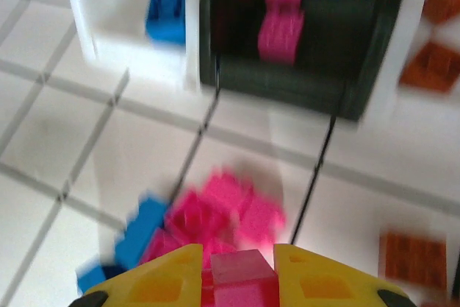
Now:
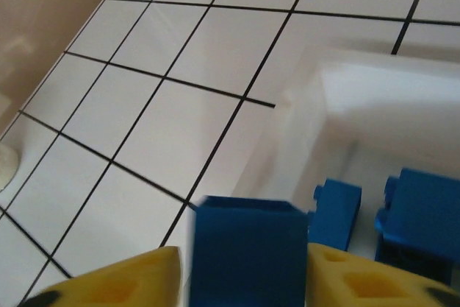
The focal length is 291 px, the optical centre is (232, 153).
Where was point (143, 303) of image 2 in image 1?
on the gripper
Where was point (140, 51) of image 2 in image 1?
out of view
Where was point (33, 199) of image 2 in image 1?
out of view
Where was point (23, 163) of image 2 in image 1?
out of view
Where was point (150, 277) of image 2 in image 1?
on the gripper
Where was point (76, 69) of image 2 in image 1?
out of view
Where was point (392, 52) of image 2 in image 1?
out of view
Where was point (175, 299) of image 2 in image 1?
on the gripper
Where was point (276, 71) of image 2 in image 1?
out of view
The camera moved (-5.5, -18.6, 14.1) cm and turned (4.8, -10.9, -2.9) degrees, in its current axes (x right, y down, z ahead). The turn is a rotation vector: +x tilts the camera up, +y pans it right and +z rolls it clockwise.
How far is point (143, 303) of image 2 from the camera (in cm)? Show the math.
Match in image 1: it moves with the camera, so can't triangulate
Estimated depth ≈ 6.5 cm
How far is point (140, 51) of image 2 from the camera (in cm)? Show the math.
Match in image 1: out of view, so can't triangulate
Estimated depth ≈ 33.5 cm
